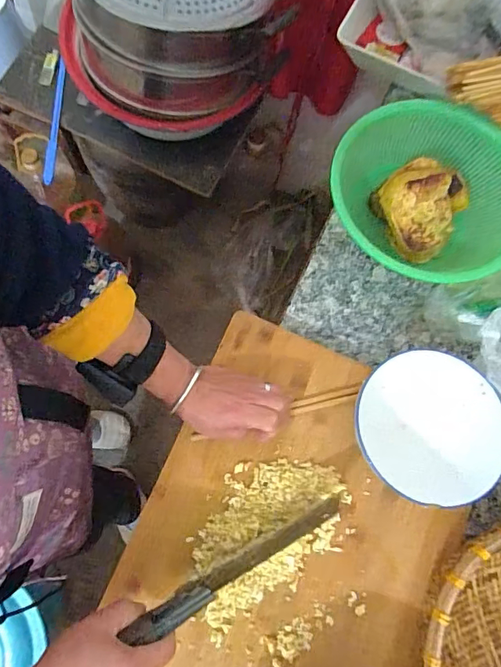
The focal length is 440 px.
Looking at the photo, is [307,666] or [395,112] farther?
[395,112]

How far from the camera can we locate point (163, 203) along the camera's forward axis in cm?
95.2

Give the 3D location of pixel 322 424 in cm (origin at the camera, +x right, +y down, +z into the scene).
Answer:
(7.5, 9.9, 52.2)

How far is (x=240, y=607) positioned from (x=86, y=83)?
0.777m

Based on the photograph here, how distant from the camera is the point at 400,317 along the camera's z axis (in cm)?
58.2

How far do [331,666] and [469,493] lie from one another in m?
0.219

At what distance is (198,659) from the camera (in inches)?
17.99

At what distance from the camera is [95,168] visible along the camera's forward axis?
37.25 inches

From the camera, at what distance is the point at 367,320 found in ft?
1.887

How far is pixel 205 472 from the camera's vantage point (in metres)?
0.498

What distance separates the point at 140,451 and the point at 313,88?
3.316ft

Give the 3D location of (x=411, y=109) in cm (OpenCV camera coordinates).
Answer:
(19.0, -27.9, 55.5)

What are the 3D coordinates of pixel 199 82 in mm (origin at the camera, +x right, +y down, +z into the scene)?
(-87, -404, 678)

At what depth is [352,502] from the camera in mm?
506

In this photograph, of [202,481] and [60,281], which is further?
[202,481]

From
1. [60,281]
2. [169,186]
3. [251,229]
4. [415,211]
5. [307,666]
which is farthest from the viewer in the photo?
[251,229]

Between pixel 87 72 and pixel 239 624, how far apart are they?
794mm

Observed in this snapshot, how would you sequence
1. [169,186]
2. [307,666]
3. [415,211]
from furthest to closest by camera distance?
[169,186] > [415,211] > [307,666]

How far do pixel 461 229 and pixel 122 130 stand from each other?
23.41 inches

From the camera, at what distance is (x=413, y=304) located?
0.588m

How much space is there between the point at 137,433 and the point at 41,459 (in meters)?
0.820

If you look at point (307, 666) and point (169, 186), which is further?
point (169, 186)

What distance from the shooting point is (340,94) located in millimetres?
1025
